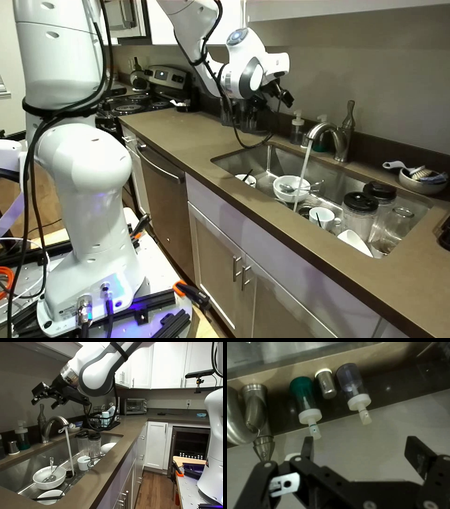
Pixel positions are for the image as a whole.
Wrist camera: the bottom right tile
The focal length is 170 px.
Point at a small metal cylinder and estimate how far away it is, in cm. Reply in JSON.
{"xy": [326, 383], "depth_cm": 44.2}
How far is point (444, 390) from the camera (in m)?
0.560
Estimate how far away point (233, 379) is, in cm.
39.7
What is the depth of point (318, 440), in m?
0.511
